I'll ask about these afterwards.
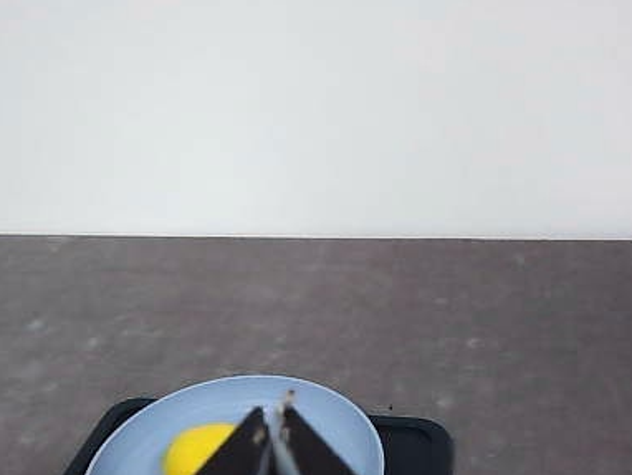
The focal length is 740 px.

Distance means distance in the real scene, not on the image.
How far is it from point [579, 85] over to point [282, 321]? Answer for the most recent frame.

about 14.0 inches

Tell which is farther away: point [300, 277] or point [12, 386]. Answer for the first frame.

point [300, 277]

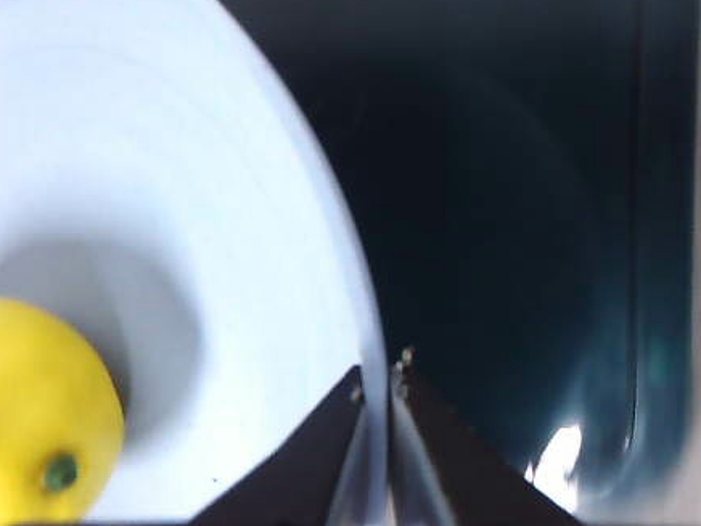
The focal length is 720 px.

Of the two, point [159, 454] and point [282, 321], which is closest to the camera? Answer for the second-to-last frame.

point [159, 454]

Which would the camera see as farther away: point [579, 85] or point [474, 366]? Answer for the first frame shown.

point [579, 85]

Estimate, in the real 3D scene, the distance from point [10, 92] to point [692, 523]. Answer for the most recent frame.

about 7.8 inches

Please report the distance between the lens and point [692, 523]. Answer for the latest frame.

about 7.1 inches

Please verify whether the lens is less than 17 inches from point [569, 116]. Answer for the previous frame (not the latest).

nope

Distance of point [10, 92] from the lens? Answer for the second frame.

about 7.0 inches

